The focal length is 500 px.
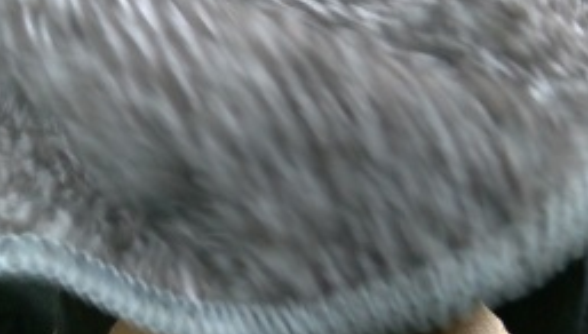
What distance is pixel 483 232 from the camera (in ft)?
0.244

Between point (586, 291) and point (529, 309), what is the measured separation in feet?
0.037

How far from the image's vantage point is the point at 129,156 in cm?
7.6

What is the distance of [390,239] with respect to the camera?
0.074m

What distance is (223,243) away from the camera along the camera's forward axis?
0.245ft

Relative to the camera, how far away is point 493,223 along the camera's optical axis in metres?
0.074

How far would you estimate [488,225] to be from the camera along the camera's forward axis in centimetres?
7.4

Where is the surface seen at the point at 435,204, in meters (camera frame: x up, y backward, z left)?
(-0.006, -0.075, -0.021)

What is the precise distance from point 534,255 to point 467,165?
15 mm

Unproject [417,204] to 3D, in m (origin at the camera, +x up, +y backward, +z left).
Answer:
(-0.006, -0.075, -0.018)

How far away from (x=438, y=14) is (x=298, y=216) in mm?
59

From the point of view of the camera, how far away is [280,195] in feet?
0.247

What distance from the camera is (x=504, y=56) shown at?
10.1 cm

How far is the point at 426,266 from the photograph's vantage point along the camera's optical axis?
7.4cm

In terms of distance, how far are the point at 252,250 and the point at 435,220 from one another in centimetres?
2.7

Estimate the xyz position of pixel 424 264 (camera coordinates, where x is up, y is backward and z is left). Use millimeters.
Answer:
(-14, -74, -19)

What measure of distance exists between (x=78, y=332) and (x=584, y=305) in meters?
0.067

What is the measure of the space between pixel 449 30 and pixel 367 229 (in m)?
0.052
